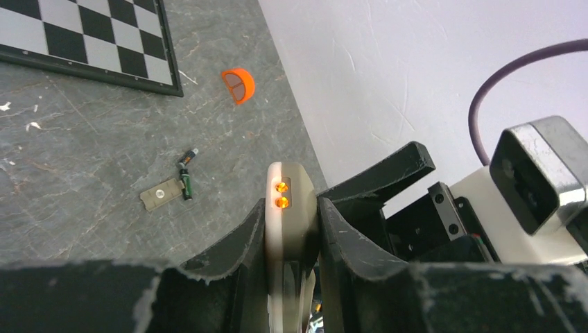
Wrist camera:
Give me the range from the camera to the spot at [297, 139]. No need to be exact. 29 inches
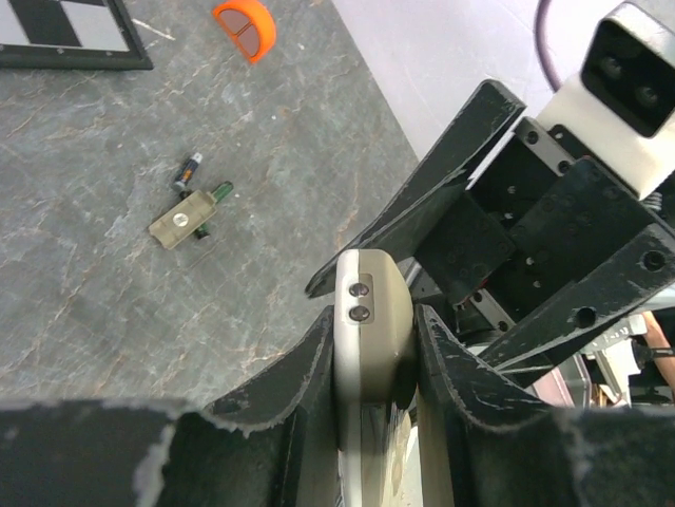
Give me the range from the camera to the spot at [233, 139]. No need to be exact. 18 inches
